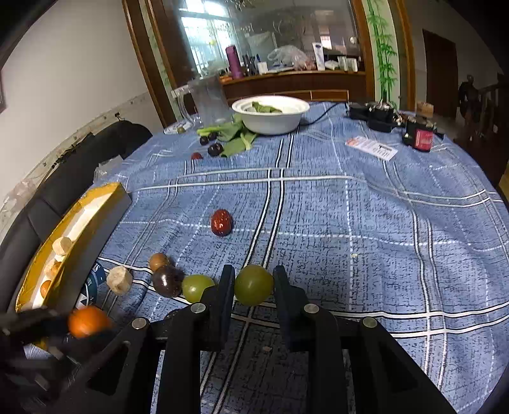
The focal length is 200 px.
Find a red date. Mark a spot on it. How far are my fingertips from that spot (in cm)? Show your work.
Where the fingertips would meet: at (252, 273), depth ≈ 12.9 cm
Red date: at (221, 222), depth ≈ 18.8 cm
Ahead = object depth - fingertip depth = 18.8 - 12.9 = 5.9 cm
Right of the fingertips ≈ -3.0 cm
Down from the fingertips ≈ -3.3 cm
Total distance = √(ahead² + right² + down²) = √(5.9² + (-3.0)² + (-3.3)²) = 7.4 cm
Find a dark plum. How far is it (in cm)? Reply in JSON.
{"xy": [166, 280], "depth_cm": 14.5}
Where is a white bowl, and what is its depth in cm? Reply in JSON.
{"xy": [270, 115], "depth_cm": 29.1}
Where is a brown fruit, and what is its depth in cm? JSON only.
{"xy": [158, 261], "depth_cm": 16.3}
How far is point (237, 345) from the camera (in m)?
0.116
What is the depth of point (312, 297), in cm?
13.0
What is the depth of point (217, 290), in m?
0.092
